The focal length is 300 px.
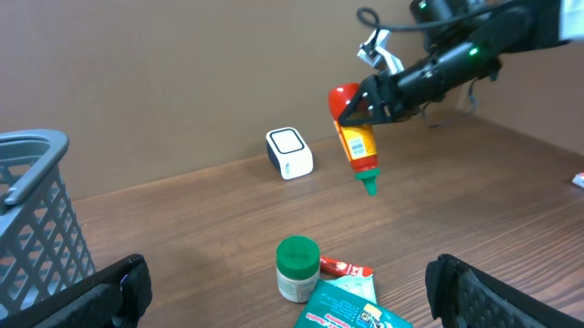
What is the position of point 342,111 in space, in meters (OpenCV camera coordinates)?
(0.075, -0.081, 0.447)

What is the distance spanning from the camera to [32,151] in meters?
0.370

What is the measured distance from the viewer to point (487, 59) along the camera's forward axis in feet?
1.130

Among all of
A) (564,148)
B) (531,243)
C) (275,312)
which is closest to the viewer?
(275,312)

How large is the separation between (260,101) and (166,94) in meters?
0.228

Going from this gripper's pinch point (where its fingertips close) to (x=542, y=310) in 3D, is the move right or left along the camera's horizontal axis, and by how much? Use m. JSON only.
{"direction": "right", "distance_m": 0.052}

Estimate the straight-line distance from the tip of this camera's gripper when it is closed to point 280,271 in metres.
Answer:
0.357

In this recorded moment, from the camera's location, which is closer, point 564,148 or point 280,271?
point 280,271

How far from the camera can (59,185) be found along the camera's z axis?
0.348 m

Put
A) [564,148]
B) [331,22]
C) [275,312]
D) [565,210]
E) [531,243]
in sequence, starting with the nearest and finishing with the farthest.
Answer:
[275,312] < [531,243] < [565,210] < [331,22] < [564,148]

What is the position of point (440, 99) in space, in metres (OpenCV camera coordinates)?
(0.200, -0.089, 0.399)

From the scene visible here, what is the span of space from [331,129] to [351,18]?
0.314m

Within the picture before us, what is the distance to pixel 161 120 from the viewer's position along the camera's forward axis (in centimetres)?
69.1

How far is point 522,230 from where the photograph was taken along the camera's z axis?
570 mm

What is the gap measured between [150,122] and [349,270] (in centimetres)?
54.1

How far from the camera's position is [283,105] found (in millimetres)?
809

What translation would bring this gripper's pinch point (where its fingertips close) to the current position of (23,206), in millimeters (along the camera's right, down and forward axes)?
(-238, 3, 164)

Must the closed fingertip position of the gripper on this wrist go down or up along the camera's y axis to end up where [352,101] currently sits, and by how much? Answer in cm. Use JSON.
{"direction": "up", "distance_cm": 12.7}

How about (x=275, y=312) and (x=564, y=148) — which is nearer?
(x=275, y=312)

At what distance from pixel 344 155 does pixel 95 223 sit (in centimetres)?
62.0

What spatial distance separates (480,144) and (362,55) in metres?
0.626

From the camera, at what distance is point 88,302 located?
0.068 m

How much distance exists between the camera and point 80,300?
66mm

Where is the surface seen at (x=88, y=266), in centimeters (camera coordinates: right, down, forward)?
(-28.0, 13.9, 40.1)

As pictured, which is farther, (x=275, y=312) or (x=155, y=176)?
(x=155, y=176)

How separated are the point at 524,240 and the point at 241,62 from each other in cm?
69.6

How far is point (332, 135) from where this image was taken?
931mm
